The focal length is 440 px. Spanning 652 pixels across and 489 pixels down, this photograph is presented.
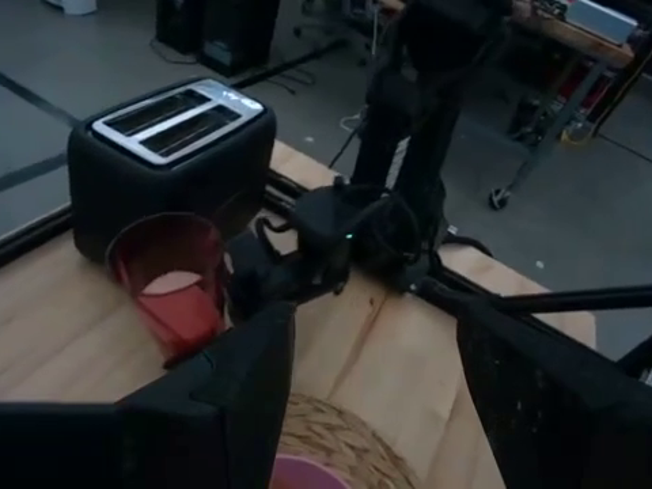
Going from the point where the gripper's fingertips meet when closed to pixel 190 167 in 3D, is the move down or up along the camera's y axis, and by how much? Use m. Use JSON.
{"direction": "up", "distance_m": 0.097}

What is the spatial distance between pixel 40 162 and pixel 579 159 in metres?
3.527

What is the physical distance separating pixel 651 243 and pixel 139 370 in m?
3.226

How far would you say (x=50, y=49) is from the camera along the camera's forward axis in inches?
92.02

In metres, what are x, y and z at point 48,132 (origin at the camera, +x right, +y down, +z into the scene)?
(-1.167, -0.472, 1.887)

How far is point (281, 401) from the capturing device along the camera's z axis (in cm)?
9.2

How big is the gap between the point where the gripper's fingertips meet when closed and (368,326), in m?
0.489

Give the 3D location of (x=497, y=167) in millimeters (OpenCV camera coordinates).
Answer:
(1142, -510, 2875)

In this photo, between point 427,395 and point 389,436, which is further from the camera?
point 427,395

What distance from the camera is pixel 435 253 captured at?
661 millimetres

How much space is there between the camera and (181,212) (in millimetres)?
458

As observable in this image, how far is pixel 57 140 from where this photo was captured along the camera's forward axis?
186.6cm

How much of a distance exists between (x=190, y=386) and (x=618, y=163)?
434.1 cm

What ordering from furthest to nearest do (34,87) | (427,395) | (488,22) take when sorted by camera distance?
(34,87) > (427,395) > (488,22)

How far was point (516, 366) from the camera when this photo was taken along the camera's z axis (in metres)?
0.077

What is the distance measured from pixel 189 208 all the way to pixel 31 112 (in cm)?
193.9

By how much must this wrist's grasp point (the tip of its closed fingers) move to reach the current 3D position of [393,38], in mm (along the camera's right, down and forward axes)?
(44, -199, 272)

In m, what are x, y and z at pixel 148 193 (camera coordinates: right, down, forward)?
(-0.169, -0.049, 0.427)

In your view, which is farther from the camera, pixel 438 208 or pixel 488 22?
pixel 438 208

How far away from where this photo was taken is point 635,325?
2.065 m

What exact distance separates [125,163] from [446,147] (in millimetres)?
334

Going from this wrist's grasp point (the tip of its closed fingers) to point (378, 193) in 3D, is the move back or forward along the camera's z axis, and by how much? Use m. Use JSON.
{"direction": "forward", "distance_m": 0.328}

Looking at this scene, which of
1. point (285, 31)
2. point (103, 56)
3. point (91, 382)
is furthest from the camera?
point (285, 31)

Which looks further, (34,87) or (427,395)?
(34,87)

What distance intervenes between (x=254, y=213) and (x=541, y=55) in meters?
3.087

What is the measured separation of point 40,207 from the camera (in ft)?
5.255

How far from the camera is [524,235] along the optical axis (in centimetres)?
239.2
